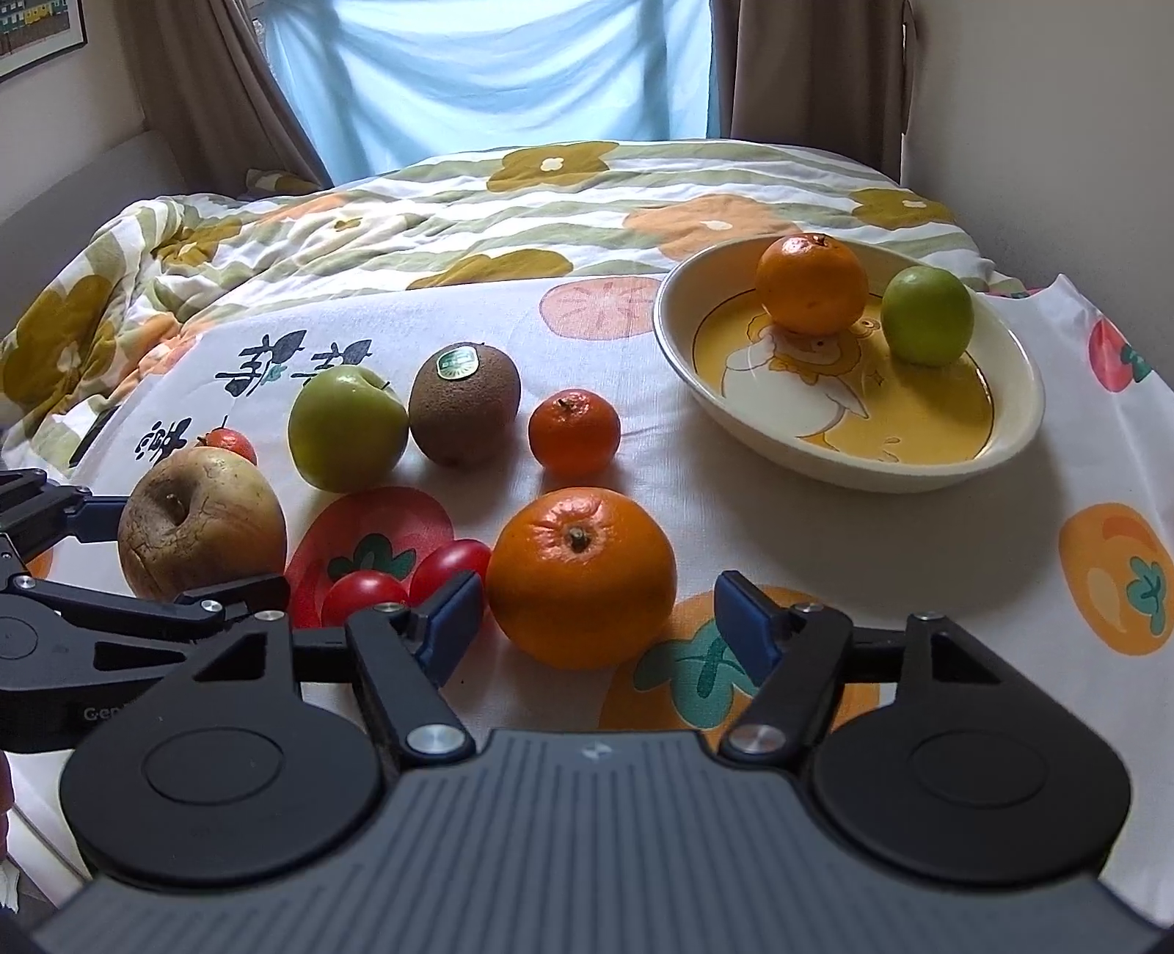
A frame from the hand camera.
Q: Which is it in the photo: is the green apple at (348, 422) to the left or to the right of the green fruit at (927, 310)?
Options: right | left
A: left
Q: Does the kiwi have a width larger than 2 cm?
Options: Yes | No
A: Yes
Q: Toward the kiwi: must the green fruit at (927, 310) shift left or right in the frame?
Options: left | right
A: left
